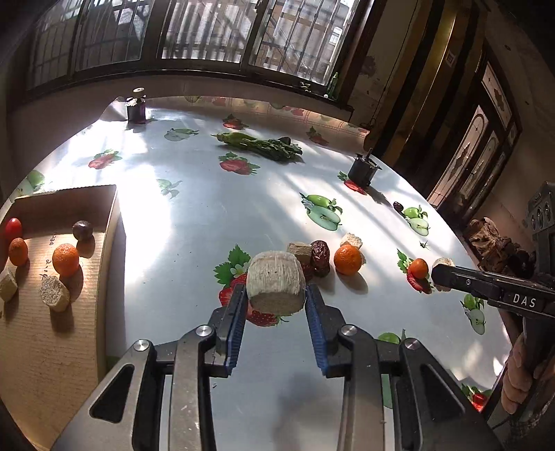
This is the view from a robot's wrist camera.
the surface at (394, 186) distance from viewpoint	20.4 inches
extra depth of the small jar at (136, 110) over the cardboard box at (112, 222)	9.7 inches
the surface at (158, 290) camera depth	6.7 inches
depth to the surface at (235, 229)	10.1 inches
